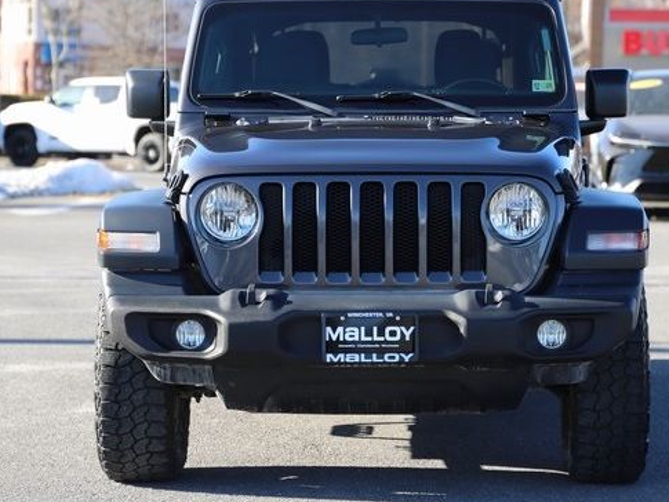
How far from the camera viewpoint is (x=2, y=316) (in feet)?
37.5

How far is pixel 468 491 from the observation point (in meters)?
6.47

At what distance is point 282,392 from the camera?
6.19m

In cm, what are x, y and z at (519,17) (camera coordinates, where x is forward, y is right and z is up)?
(773, 86, 108)

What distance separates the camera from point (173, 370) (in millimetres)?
6224

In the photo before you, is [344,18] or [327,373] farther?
[344,18]

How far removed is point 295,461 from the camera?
7.05 m

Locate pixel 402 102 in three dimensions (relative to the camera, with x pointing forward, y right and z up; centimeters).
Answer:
(738, 30, 65)

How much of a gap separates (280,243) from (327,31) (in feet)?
5.76

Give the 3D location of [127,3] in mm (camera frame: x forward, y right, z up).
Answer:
(68925, -8498, 10170)

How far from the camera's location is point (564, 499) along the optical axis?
248 inches

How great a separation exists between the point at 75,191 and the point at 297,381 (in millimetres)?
18496

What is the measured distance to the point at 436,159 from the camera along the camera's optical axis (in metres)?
6.20

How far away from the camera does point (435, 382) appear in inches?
242

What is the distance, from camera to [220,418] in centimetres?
803

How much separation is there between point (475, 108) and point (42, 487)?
2.49m

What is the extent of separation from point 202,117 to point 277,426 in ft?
4.95

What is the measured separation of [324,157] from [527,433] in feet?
6.84

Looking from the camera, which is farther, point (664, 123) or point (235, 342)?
point (664, 123)

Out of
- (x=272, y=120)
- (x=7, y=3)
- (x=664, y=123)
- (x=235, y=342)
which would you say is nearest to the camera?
(x=235, y=342)

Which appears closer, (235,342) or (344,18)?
(235,342)

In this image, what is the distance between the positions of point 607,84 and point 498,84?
570 mm

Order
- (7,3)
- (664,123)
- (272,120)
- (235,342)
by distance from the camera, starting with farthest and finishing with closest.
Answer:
(7,3), (664,123), (272,120), (235,342)
